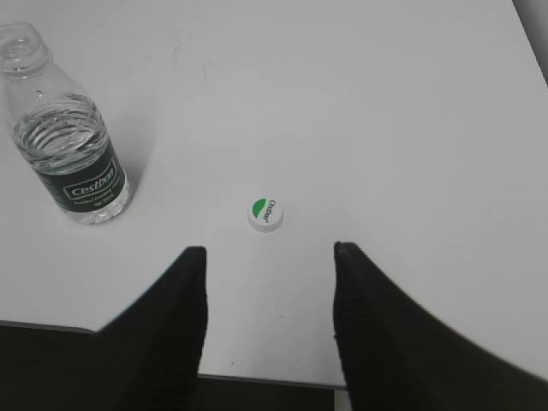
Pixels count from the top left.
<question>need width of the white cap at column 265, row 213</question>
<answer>1.2 inches</answer>
